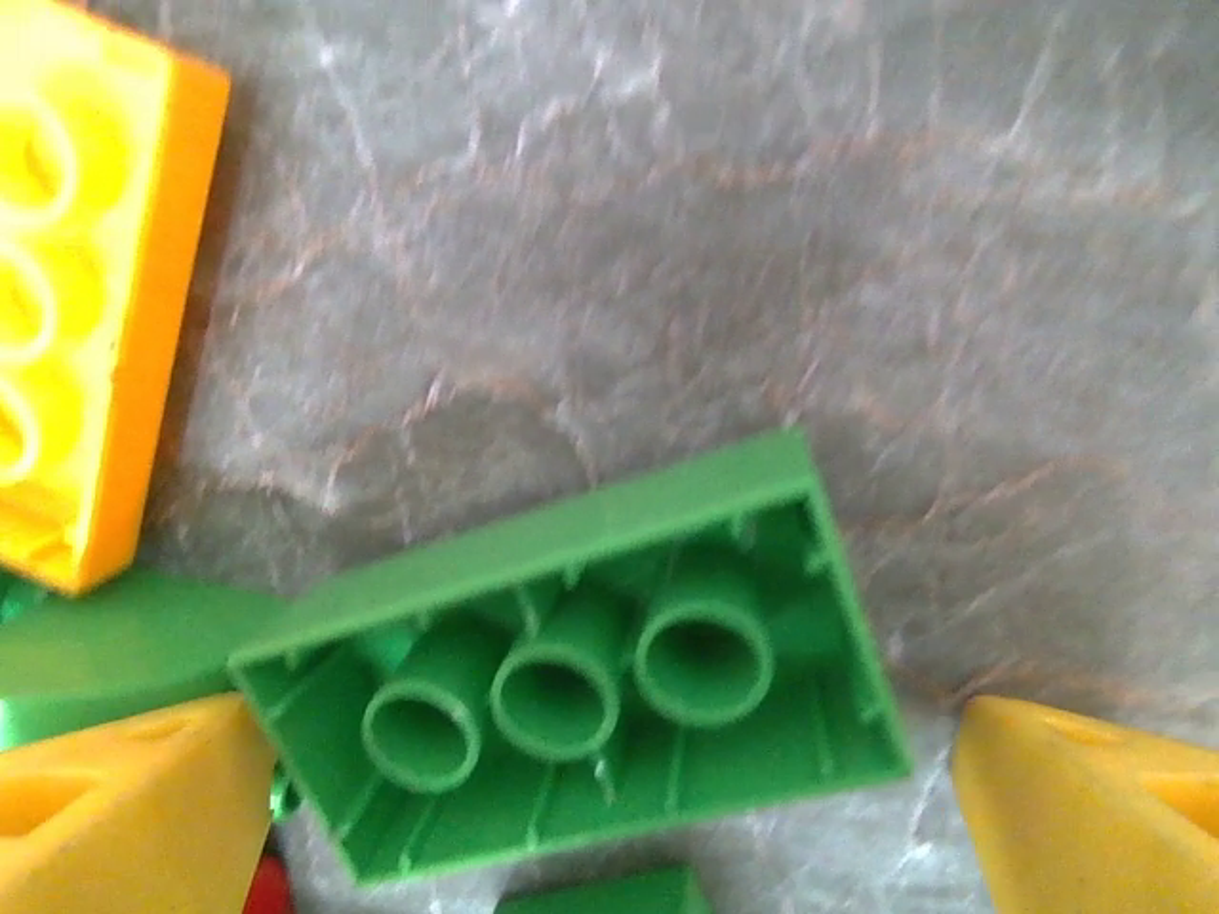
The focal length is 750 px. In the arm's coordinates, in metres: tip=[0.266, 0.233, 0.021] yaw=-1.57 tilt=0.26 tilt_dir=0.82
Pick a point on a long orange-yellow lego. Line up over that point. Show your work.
Long orange-yellow lego: pixel (111, 119)
Spot straight below the gripper: (620, 730)
Offset right in the picture ≈ -0.053 m
Offset up in the picture ≈ 0.071 m
Picture right, in the arm's axes = (cos(yaw), sin(yaw)) = (cos(-1.57), sin(-1.57)) = (0.001, -1.000)
Picture up, in the arm's axes = (-sin(yaw), cos(yaw)) = (1.000, 0.001)
Move = offset right × picture right + offset up × picture up = -0.053 × (0.001, -1.000) + 0.071 × (1.000, 0.001) = (0.071, 0.053) m
Goal = tip + move = (0.266, 0.233) + (0.071, 0.053) = (0.337, 0.286) m
Length of the move = √(0.071² + 0.053²) = 0.089 m
Already lined up (within 0.02 m)? 0.089 ≥ 0.02, so no
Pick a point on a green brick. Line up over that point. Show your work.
Green brick: pixel (543, 705)
Spot straight below the gripper: (620, 730)
Offset right in the picture ≈ -0.006 m
Offset up in the picture ≈ 0.009 m
Picture right, in the arm's axes = (cos(yaw), sin(yaw)) = (cos(-1.57), sin(-1.57)) = (0.001, -1.000)
Picture up, in the arm's axes = (-sin(yaw), cos(yaw)) = (1.000, 0.001)
Move = offset right × picture right + offset up × picture up = -0.006 × (0.001, -1.000) + 0.009 × (1.000, 0.001) = (0.009, 0.006) m
Goal = tip + move = (0.266, 0.233) + (0.009, 0.006) = (0.275, 0.239) m
Length of the move = √(0.009² + 0.006²) = 0.011 m
Already lined up (within 0.02 m)? 0.011 < 0.02, so yes
